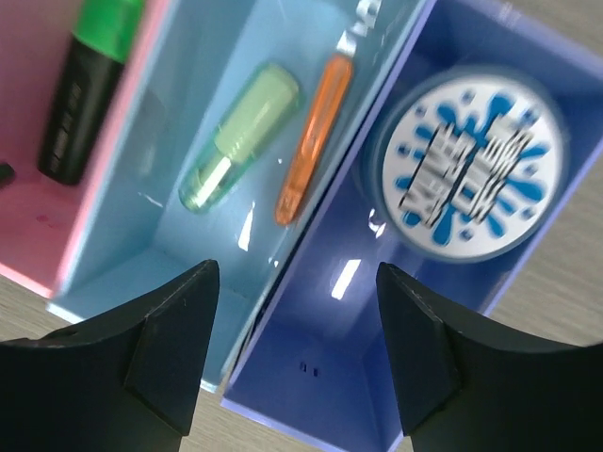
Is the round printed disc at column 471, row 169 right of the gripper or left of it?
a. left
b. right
b. right
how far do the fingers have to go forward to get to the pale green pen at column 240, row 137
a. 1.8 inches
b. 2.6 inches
b. 2.6 inches
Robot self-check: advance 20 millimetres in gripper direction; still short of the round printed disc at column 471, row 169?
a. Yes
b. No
b. No
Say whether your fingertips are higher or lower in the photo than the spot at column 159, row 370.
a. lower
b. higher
b. higher
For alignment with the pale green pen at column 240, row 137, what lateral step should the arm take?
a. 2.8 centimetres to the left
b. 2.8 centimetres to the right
a. 2.8 centimetres to the left
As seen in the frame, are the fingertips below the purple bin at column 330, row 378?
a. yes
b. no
b. no
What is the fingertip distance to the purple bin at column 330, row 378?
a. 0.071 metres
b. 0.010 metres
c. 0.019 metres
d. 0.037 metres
a. 0.071 metres
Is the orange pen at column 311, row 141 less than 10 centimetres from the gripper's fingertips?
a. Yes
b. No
a. Yes
